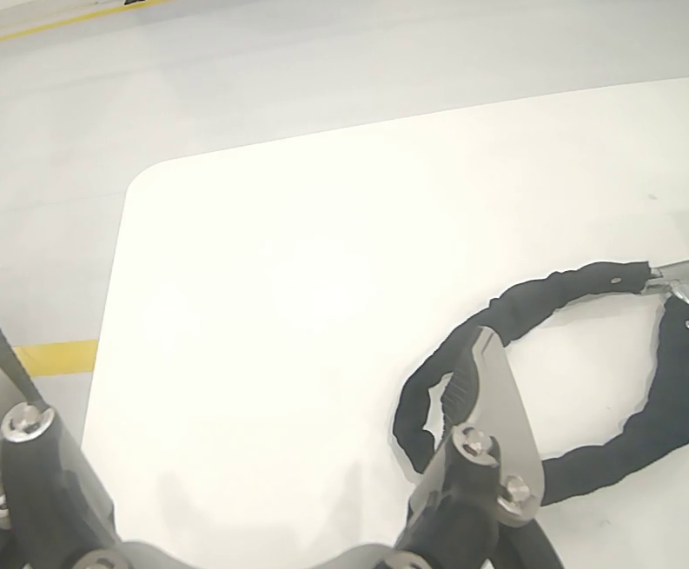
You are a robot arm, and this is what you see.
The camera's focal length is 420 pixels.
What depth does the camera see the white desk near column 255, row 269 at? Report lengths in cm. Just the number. 39.1
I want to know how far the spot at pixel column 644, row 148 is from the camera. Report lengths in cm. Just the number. 48.8
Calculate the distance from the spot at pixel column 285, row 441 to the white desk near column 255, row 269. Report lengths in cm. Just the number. 16.7
